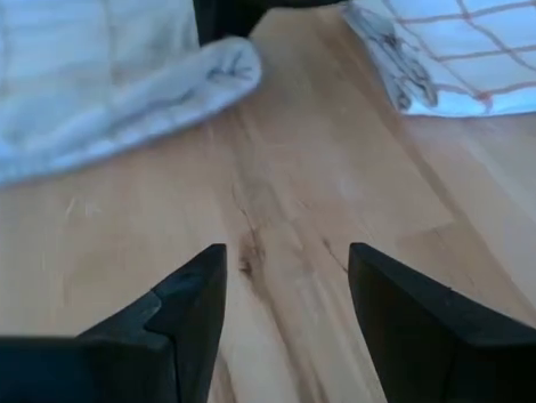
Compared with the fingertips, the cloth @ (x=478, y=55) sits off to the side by 17 cm to the right.
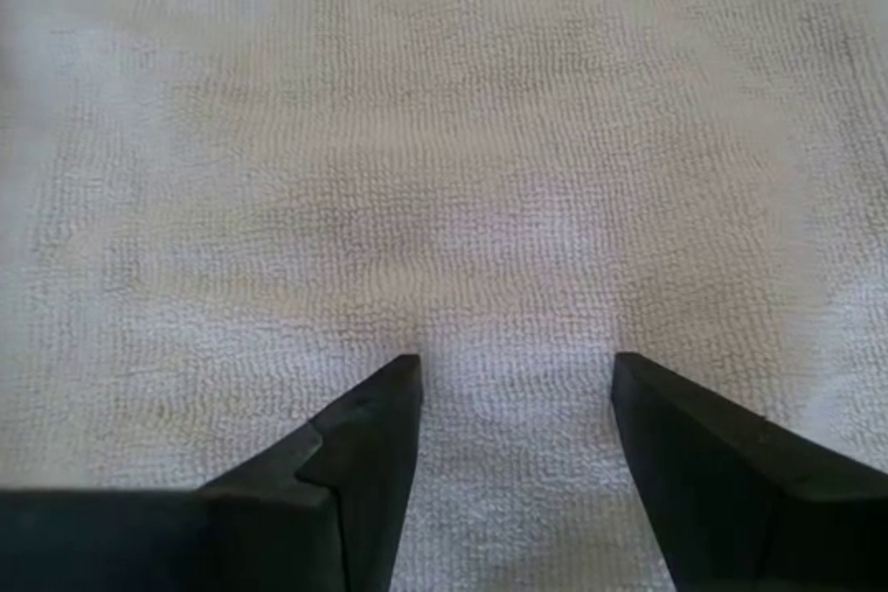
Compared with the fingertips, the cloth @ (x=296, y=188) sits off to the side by 5 cm to the left.
